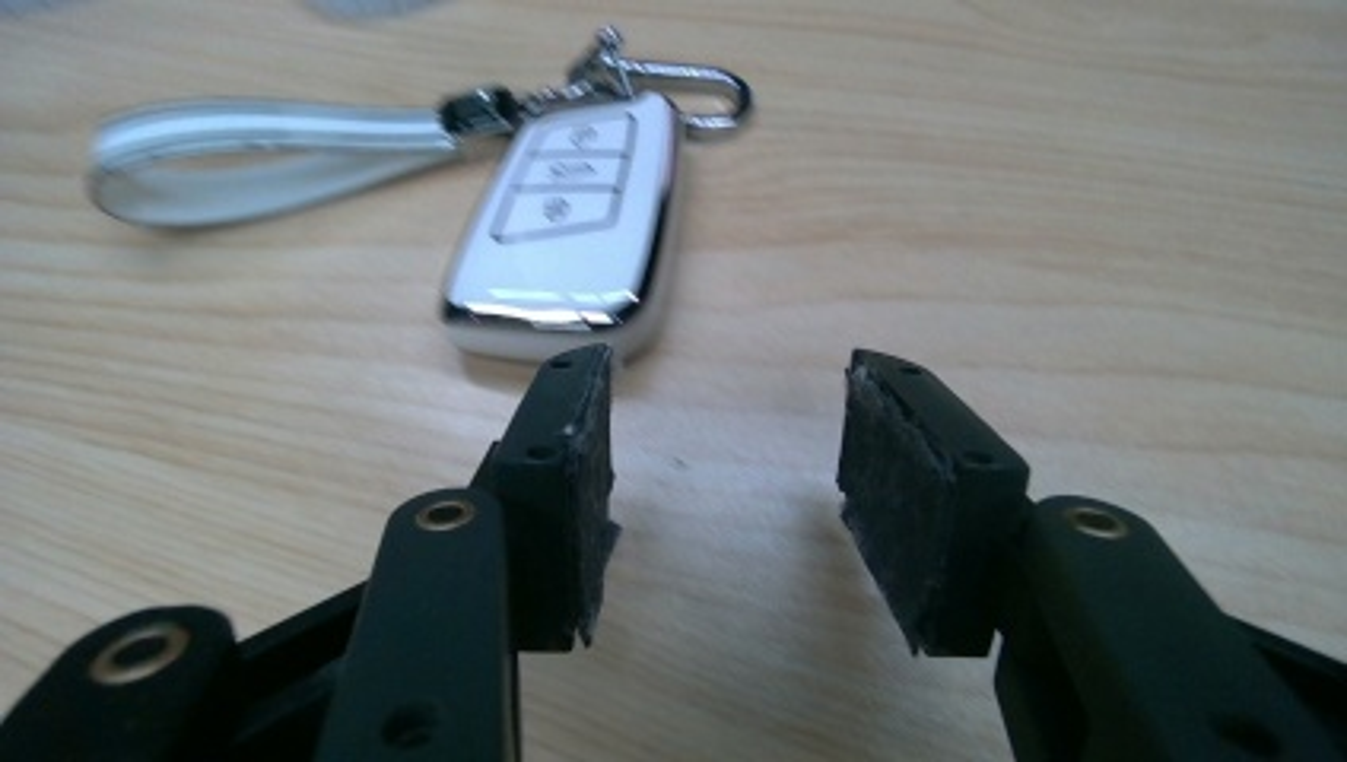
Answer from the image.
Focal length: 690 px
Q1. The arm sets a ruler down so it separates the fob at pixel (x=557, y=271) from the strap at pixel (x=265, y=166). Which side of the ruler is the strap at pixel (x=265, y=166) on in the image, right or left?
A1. left

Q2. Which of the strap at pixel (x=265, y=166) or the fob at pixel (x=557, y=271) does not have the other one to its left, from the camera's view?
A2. the strap

